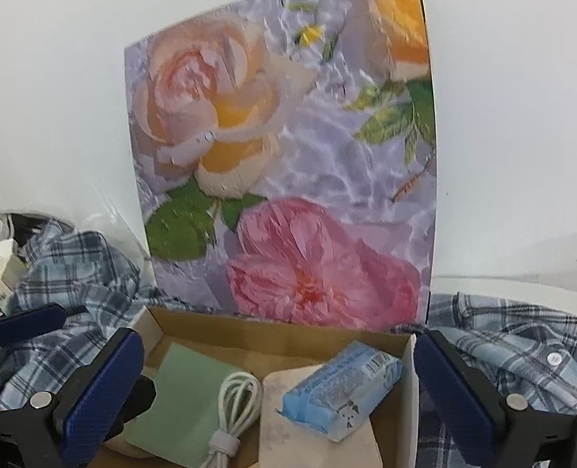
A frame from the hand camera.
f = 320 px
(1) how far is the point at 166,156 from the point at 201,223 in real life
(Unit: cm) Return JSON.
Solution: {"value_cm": 8}
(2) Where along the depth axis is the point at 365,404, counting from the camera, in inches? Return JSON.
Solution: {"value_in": 7}
